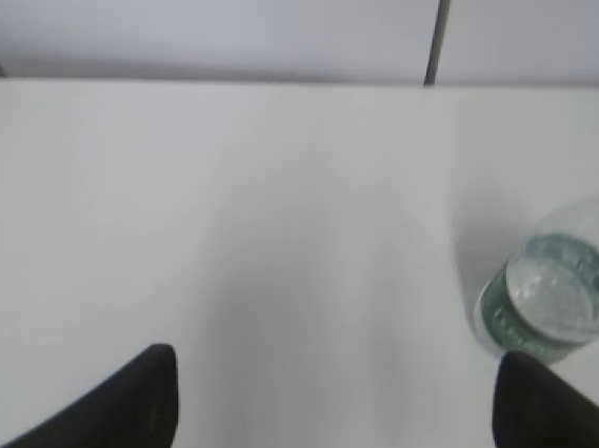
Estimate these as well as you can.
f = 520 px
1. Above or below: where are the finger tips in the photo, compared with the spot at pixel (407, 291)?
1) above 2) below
2) below
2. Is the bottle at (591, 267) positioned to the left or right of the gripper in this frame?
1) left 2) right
2) right
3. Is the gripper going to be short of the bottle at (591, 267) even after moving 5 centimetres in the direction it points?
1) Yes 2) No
1) Yes
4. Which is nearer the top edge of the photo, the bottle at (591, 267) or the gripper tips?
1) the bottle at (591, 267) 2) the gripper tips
1) the bottle at (591, 267)
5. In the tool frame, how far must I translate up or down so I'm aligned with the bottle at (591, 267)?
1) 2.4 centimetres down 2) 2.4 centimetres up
1) 2.4 centimetres down
